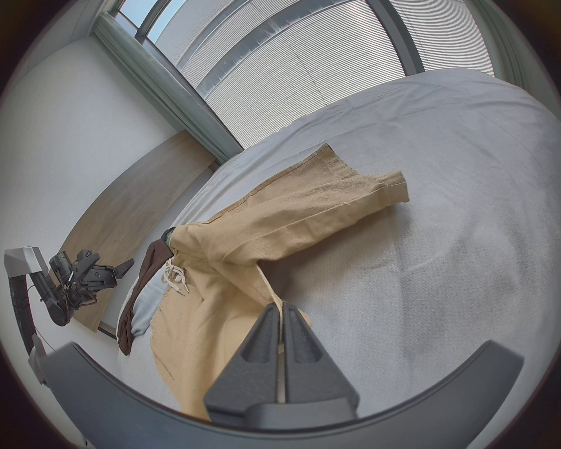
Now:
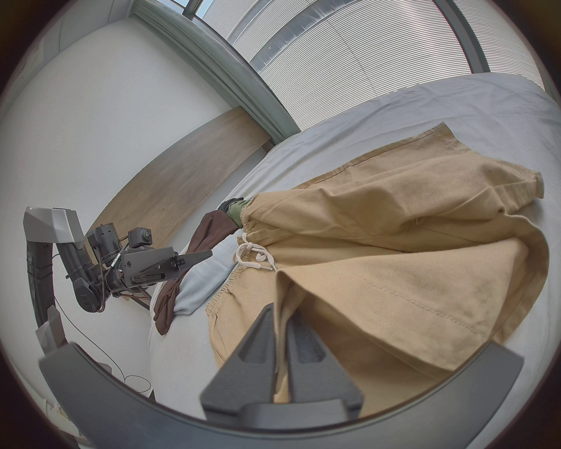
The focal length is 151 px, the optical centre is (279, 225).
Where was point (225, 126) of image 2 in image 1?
[170, 152]
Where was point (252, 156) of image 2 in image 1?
[198, 178]
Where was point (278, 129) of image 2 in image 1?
[221, 151]
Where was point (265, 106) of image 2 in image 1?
[207, 130]
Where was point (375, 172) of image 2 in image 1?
[261, 201]
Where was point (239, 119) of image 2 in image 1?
[184, 143]
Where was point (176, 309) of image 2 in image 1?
[133, 331]
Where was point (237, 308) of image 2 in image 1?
[164, 321]
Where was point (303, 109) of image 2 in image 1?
[243, 129]
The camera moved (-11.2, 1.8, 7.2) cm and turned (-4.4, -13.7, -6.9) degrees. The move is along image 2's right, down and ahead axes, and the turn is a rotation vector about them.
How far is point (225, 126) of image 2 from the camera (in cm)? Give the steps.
In image 1: (170, 152)
Lens distortion: too large to triangulate
Depth ≈ 95.1 cm
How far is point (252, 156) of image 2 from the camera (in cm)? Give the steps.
In image 1: (198, 178)
Lens distortion: too large to triangulate
Depth ≈ 108.7 cm
